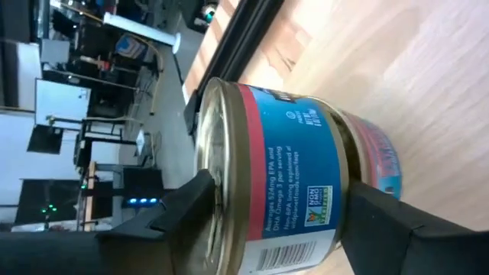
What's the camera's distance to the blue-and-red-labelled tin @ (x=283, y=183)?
approx. 0.085m

